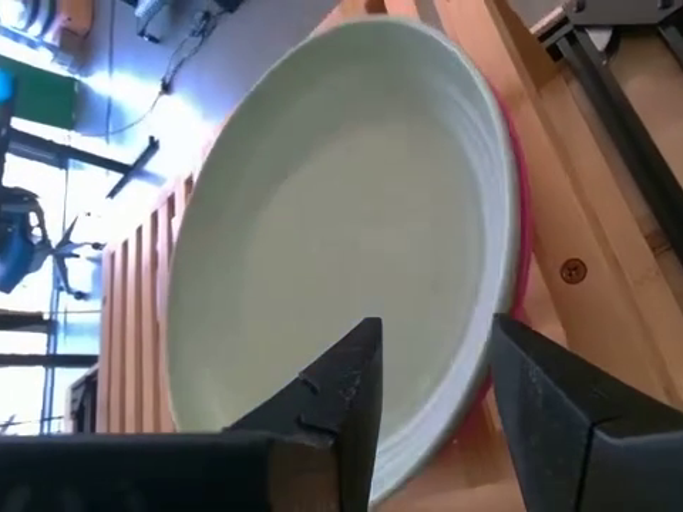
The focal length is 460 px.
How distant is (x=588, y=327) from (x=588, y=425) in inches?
3.77

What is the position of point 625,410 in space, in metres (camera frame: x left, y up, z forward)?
(-0.038, -0.021, 0.058)

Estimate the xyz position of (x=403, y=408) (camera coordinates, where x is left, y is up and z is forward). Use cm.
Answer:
(-2.4, -5.8, 17.4)

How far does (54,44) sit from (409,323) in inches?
188.66

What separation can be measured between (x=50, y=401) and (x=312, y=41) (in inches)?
148.97

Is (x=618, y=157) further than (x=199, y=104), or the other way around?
(x=199, y=104)

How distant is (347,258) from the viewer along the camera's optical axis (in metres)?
0.215

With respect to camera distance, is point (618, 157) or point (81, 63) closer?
point (618, 157)

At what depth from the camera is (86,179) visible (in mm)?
3634

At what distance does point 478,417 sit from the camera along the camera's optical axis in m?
0.158

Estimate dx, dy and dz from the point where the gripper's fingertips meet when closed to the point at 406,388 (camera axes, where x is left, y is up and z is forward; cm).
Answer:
(-0.2, -3.3, 6.9)

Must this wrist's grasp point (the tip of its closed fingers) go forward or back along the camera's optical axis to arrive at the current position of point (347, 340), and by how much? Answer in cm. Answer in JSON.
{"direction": "back", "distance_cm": 1.8}

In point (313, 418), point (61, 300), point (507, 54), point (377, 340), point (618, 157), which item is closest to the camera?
point (313, 418)

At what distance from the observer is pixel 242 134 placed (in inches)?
9.84

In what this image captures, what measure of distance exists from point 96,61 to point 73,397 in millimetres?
4298

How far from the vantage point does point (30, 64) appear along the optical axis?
3.808 metres

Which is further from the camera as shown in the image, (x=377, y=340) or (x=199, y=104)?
(x=199, y=104)

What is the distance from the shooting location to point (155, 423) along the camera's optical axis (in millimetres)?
322

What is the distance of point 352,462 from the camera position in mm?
64

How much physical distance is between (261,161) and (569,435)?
22.0 cm

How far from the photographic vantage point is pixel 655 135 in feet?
0.924

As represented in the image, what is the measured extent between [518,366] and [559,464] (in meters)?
0.018

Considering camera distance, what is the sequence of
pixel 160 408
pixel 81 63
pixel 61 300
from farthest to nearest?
pixel 81 63 → pixel 61 300 → pixel 160 408

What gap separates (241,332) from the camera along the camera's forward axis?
0.246m

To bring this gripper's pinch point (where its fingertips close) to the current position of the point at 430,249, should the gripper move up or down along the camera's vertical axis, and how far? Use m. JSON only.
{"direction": "up", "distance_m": 0.021}

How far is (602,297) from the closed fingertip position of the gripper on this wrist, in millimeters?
69

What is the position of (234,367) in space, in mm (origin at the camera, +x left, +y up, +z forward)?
(53, -56, 237)
